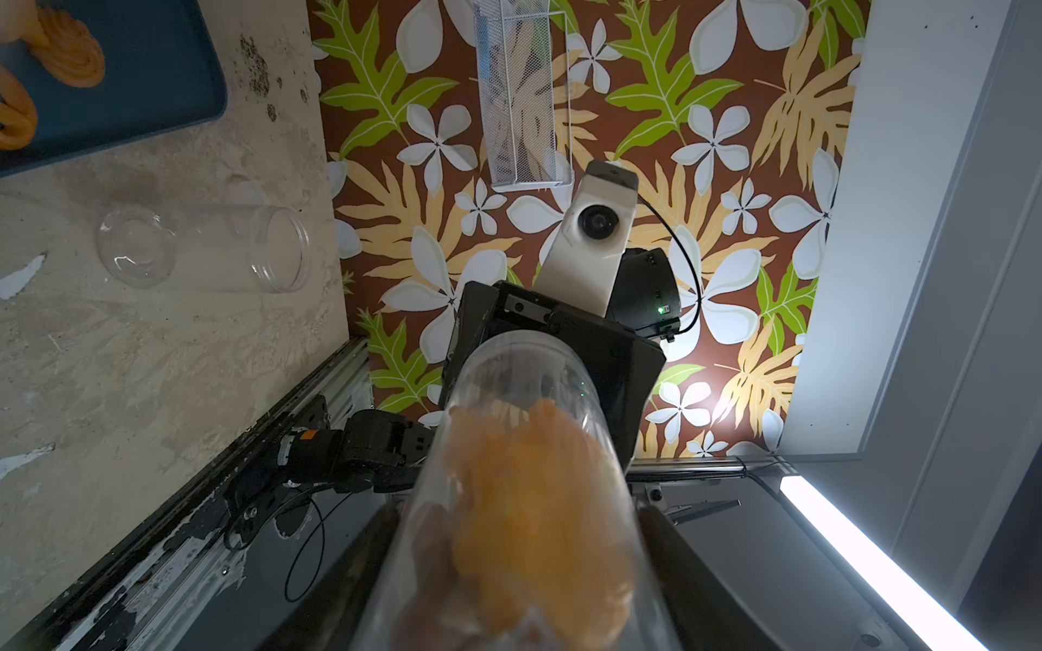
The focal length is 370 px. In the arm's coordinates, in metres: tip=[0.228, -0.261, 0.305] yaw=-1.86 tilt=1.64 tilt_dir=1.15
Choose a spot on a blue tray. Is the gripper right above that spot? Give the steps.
Blue tray: pixel (158, 68)
Where the gripper would land: left of the image
Offset right in the image ≈ -0.328 m (as if seen from straight overhead; perspective puts the point's pixel right of the landing spot)
Offset up in the image ≈ -0.088 m
Image right, in the arm's axes = (cos(yaw), sin(yaw)) = (cos(-1.86), sin(-1.86)) = (-0.285, -0.958)
Image up, in the arm's axes = (-sin(yaw), cos(yaw)) = (0.958, -0.285)
Move = offset right · image right + offset up · image up = -0.328 · (-0.285, -0.958) + (-0.088) · (0.958, -0.285) = (0.009, 0.339) m
New position = tip + move = (0.228, -0.261) + (0.009, 0.339) = (0.237, 0.078) m
Distance to move = √(0.009² + 0.339²) = 0.339 m
Lined up (within 0.02 m)? 0.339 ≥ 0.02, so no
